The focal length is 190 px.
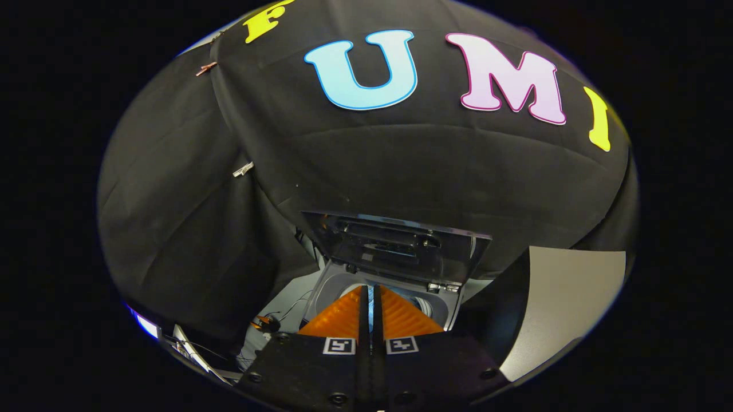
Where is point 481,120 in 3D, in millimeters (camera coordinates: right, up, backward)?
(303, 294, -391)

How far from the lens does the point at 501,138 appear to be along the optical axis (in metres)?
0.402

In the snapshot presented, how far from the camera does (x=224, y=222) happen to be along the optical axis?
65.4 cm

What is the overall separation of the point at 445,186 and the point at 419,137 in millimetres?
217

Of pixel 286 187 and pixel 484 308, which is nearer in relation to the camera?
pixel 484 308

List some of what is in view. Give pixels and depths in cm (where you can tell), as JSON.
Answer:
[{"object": "flat pale grey panel", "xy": [567, 297]}, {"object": "washing machine lid", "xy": [400, 249], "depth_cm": 31.5}, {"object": "round drum", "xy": [427, 306], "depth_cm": 40.9}]

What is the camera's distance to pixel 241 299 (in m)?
0.766

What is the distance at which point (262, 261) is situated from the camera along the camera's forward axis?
929mm

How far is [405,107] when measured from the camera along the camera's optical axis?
17.24 inches

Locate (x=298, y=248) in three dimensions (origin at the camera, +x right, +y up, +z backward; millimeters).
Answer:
(-465, -256, -1110)

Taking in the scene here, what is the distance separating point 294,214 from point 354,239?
28.16 inches

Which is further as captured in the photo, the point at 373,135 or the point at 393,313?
the point at 373,135

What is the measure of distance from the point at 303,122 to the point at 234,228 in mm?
615

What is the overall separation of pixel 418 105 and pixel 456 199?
39.2 centimetres

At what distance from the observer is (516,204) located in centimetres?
54.1

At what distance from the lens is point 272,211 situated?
90.8 centimetres

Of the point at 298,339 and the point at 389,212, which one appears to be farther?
the point at 389,212

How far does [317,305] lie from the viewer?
1.390 ft
